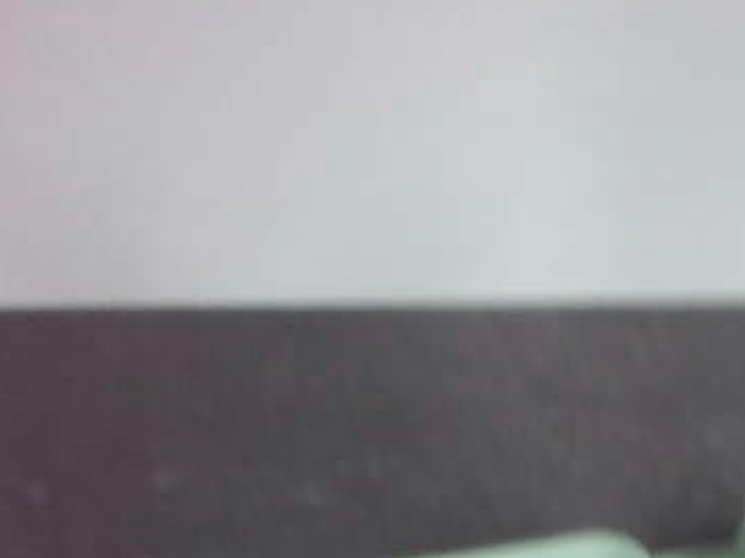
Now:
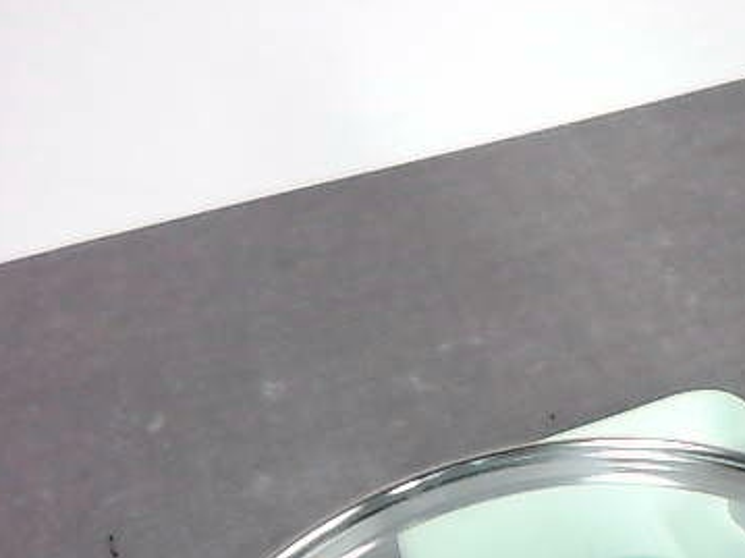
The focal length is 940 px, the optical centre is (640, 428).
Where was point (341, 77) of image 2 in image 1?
[288, 220]
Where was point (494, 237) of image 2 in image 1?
[401, 385]
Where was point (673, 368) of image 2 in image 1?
[556, 525]
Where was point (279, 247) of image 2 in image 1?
[188, 355]
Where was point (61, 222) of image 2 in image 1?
out of view
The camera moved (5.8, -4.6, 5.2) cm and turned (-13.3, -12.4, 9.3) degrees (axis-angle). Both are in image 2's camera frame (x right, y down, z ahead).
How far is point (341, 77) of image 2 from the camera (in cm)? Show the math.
Same point in image 1: (288, 220)
Lens distortion: small
With the camera's turn undone = (288, 220) rotated by (13.3, 12.4, -9.3) degrees = (442, 42)
Disparity in x = 442 - 341 = 101 px
Pixels from centre = 442 - 640 = -198 px
Depth = (focal length * move right - pixels from centre * move ahead) / disparity = (940 * 5.8 - (-198) * 5.2) / 101 = (5452 - (-1029.6)) / 101 = 6481.6 / 101 = 64.2 cm
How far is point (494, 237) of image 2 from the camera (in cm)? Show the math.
Same point in image 1: (401, 385)
Lens distortion: small
With the camera's turn undone = (401, 385) rotated by (13.3, 12.4, -9.3) degrees = (583, 189)
Disparity in x = 583 - 494 = 89 px
Pixels from centre = 583 - 640 = -57 px
Depth = (focal length * move right - pixels from centre * move ahead) / disparity = (940 * 5.8 - (-57) * 5.2) / 89 = (5452 - (-296.4)) / 89 = 5748.4 / 89 = 64.6 cm
